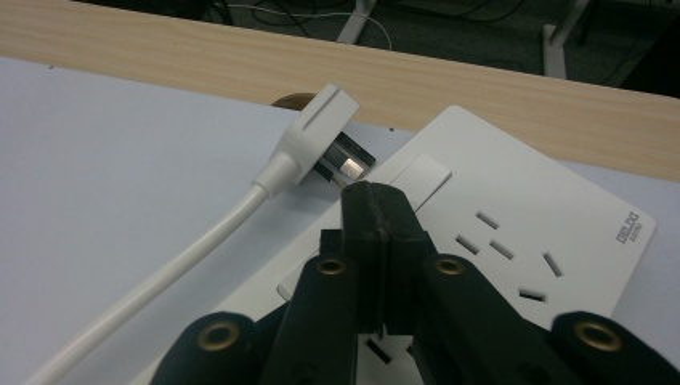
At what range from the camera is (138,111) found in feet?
0.597

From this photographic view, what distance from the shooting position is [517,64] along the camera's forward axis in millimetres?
1257

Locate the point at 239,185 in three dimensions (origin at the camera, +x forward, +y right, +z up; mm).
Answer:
(156, -44, 4)

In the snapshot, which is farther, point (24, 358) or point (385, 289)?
point (24, 358)

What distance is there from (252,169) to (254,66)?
0.356 ft

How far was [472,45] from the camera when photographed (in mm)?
1325

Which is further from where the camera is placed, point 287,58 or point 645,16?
point 645,16

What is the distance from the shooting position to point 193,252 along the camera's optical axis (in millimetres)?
111

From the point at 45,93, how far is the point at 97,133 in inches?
1.95

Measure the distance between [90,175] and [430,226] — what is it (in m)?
0.152

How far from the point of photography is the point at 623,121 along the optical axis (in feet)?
0.697

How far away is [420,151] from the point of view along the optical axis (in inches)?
5.23

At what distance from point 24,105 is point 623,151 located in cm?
33.2

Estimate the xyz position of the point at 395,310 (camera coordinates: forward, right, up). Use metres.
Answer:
(0.075, 0.012, -0.025)

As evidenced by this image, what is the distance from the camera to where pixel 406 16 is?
1.433m

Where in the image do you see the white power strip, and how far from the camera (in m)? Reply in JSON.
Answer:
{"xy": [515, 217], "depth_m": 0.116}

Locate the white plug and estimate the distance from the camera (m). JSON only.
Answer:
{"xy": [316, 140], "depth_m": 0.128}

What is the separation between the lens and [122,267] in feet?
0.438

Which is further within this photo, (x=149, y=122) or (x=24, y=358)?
(x=149, y=122)
